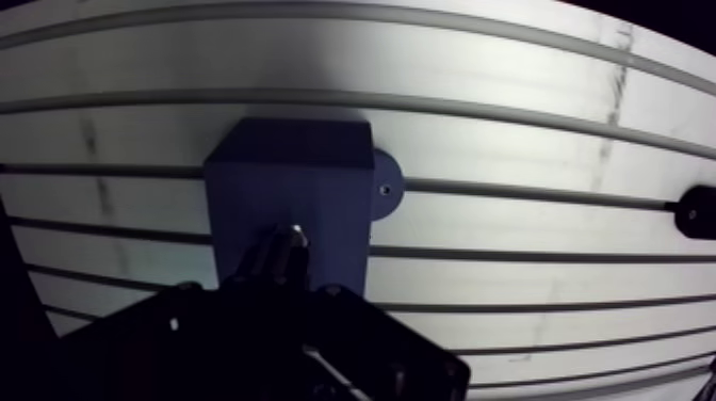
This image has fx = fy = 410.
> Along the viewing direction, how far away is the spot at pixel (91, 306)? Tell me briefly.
From the lens, the spot at pixel (91, 306) is about 12 inches away.
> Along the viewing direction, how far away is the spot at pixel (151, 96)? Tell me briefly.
From the lens, the spot at pixel (151, 96) is about 9 inches away.
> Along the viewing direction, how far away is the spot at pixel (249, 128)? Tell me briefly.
From the lens, the spot at pixel (249, 128) is about 8 inches away.
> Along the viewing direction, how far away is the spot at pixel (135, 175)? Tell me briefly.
From the lens, the spot at pixel (135, 175) is about 10 inches away.
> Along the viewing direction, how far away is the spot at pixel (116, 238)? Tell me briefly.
From the lens, the spot at pixel (116, 238) is about 11 inches away.
